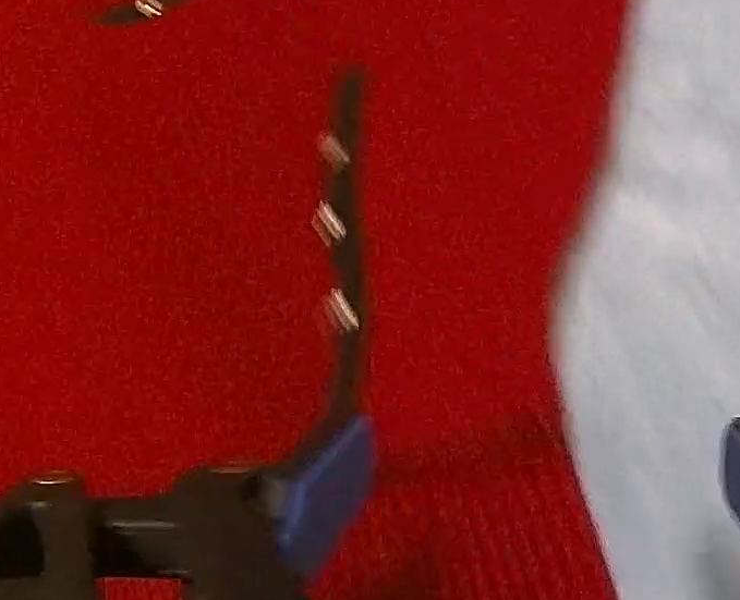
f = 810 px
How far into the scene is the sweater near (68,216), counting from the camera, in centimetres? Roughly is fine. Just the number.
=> 33
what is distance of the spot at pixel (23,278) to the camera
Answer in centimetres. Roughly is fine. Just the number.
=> 32
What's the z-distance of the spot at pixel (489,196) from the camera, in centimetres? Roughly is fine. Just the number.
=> 28
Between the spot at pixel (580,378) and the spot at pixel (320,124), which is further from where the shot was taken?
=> spot at pixel (320,124)
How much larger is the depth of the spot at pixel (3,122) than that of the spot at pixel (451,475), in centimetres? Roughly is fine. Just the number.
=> 15
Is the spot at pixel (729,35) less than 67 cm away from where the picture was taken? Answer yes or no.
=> yes
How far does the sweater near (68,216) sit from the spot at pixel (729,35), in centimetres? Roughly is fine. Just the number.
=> 29
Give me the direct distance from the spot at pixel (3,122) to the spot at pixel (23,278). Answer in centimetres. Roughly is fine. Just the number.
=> 11
